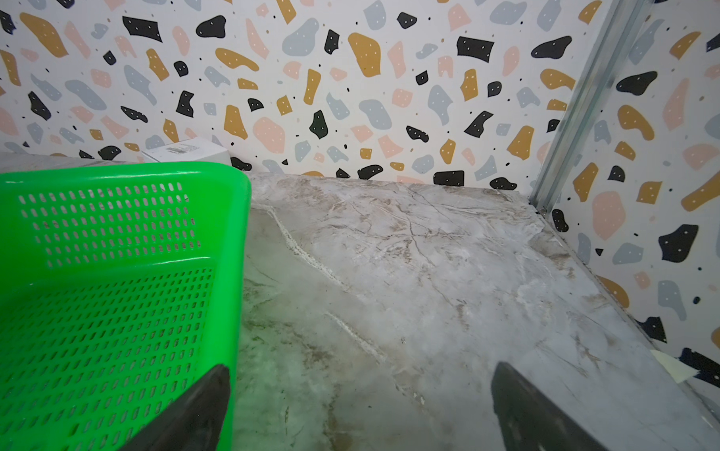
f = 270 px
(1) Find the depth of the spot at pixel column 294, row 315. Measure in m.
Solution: 0.249 m
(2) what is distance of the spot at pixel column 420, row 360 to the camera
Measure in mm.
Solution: 222 mm
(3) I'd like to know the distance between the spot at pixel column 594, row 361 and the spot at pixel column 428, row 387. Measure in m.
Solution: 0.153 m
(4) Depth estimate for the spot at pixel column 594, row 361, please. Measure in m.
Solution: 0.229 m
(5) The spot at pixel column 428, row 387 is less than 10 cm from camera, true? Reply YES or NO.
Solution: NO
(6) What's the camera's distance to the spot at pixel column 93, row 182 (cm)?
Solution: 24.4 cm
